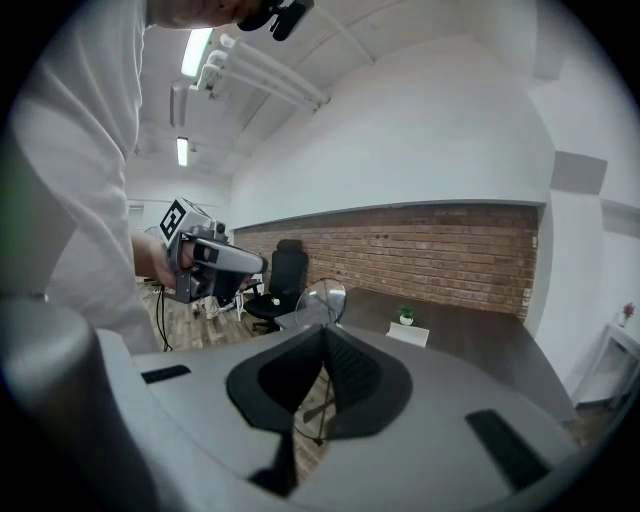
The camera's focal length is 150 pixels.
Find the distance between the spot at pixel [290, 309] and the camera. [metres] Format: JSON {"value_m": 1.52}
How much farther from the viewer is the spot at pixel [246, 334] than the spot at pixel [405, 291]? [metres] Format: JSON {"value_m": 0.59}
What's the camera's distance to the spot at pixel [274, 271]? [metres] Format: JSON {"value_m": 1.89}
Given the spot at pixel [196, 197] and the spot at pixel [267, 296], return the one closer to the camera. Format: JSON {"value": "spot at pixel [267, 296]"}
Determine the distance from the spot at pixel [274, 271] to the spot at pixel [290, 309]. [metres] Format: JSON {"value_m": 0.58}
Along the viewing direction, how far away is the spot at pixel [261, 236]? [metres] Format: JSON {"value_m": 2.81}
